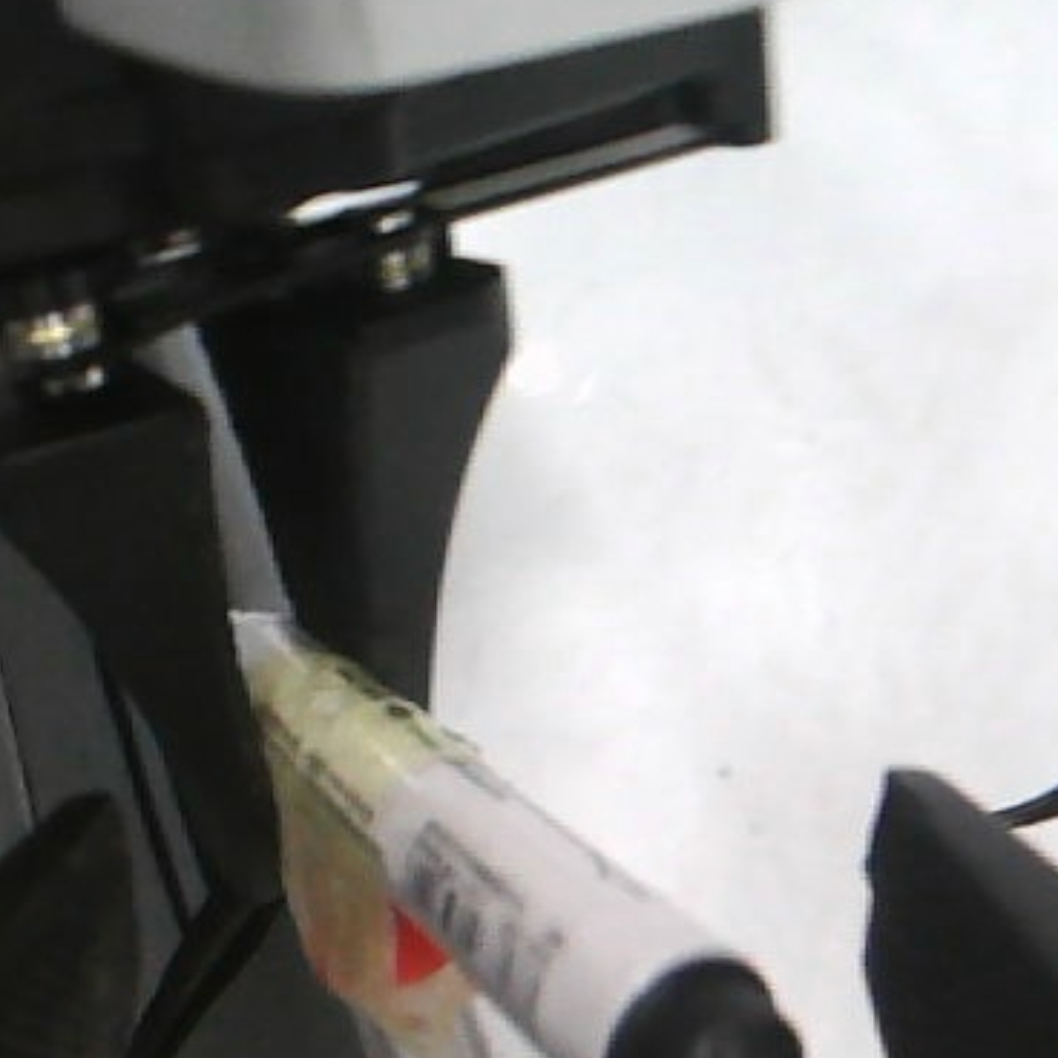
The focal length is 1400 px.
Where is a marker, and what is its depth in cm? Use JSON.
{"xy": [656, 1022], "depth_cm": 10.0}
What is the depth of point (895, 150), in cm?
31.1
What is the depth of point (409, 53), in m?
0.075
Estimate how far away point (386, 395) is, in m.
0.153
